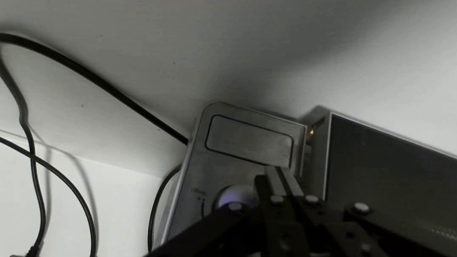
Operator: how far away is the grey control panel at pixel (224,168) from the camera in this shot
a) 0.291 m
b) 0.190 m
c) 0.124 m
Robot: b) 0.190 m
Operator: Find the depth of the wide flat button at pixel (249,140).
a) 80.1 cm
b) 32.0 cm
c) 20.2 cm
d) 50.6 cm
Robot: c) 20.2 cm
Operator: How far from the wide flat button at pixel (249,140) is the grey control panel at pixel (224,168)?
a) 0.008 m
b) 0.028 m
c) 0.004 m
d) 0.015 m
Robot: b) 0.028 m
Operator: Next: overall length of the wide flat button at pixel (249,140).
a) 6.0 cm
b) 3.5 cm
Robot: a) 6.0 cm
